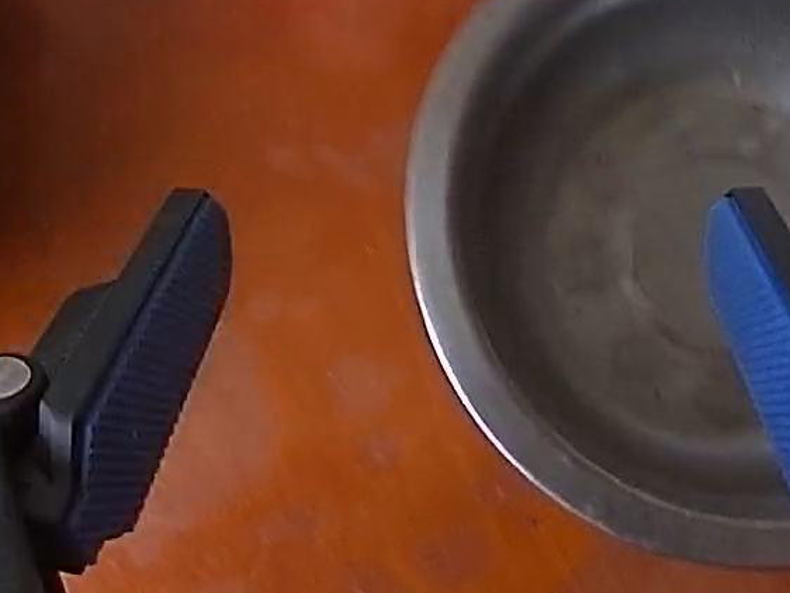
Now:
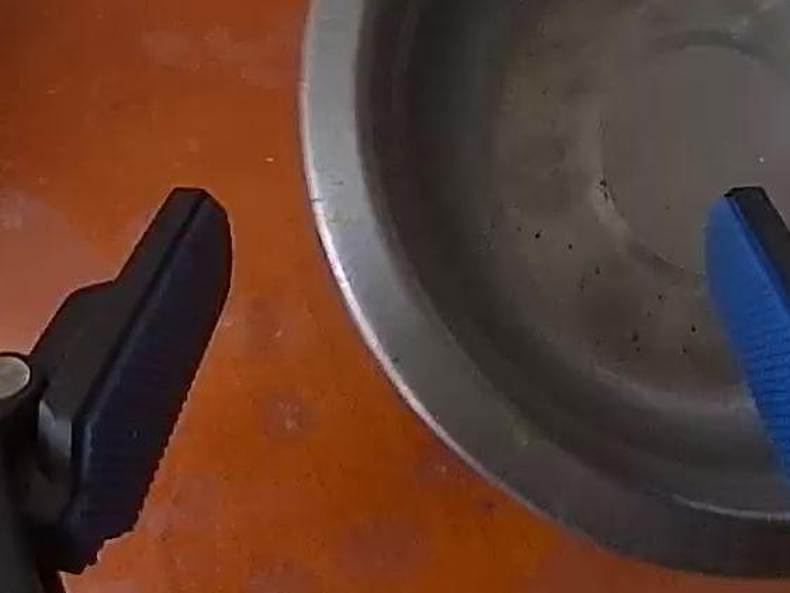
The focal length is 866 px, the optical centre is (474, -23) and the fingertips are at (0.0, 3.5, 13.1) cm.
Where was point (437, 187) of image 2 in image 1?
[504, 273]
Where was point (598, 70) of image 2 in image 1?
[631, 181]
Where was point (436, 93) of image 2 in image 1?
[504, 200]
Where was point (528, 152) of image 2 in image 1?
[574, 245]
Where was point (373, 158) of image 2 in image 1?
[457, 246]
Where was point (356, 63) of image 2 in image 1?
[448, 185]
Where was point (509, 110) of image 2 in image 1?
[560, 211]
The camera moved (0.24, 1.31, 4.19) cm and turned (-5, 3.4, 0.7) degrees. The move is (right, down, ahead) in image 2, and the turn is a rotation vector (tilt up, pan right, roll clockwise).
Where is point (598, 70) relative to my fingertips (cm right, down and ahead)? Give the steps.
Match in image 1: (631, 181)
Lens distortion: too large to triangulate
Depth ≈ 16.3 cm
Right of the camera = (x - centre x) × depth / focal length = (598 - 474) × 16.3 / 866 = 2.3 cm
Down from the camera = (y - centre y) × depth / focal length = (70 - (-23)) × 16.3 / 866 = 1.8 cm
From the fingertips = (right, down, depth) - fingertips = (2.3, 1.8, 16.3) - (0.0, 3.5, 13.1) = (2.3, -1.7, 3.2) cm
Is that point where the fingertips would close? no
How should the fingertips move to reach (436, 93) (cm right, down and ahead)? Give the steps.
Match in image 1: (504, 200)
Lens distortion: too large to triangulate
Depth ≈ 14.0 cm
Right of the camera = (x - centre x) × depth / focal length = (436 - 474) × 14.0 / 866 = -0.6 cm
Down from the camera = (y - centre y) × depth / focal length = (93 - (-23)) × 14.0 / 866 = 1.9 cm
From the fingertips = (right, down, depth) - fingertips = (-0.6, 1.9, 14.0) - (0.0, 3.5, 13.1) = (-0.6, -1.6, 0.9) cm
Is that point where the fingertips would close? maybe
